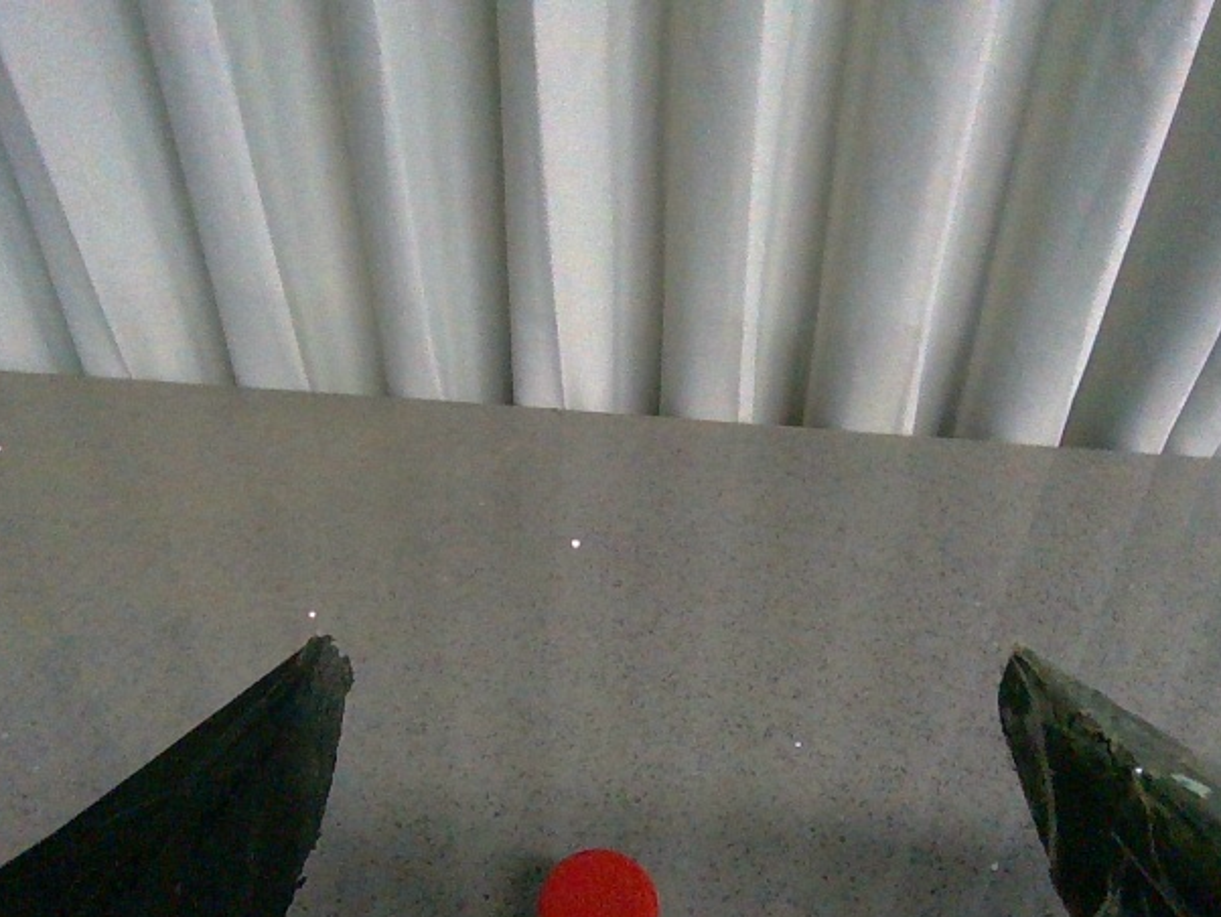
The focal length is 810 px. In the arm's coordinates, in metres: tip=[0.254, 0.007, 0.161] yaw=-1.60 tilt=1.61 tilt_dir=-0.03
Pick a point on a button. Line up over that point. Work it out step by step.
Button: at (599, 909)
Going straight down, the gripper lands: below the image
Gap right in the image ~ -0.003 m
Gap up in the image ~ 0.080 m
Image right, in the arm's axes = (cos(yaw), sin(yaw)) = (cos(-1.60), sin(-1.60)) = (-0.029, -1.000)
Image up, in the arm's axes = (-sin(yaw), cos(yaw)) = (1.000, -0.029)
Move = gap right * image right + gap up * image up = -0.003 * (-0.029, -1.000) + 0.080 * (1.000, -0.029) = (0.080, 0.001) m
Goal = tip + move = (0.254, 0.007) + (0.080, 0.001) = (0.334, 0.008) m
Distance to move = sqrt(0.080**2 + 0.001**2) = 0.080 m
Lined up already (within 0.02 m)? 0.080 >= 0.02, so no
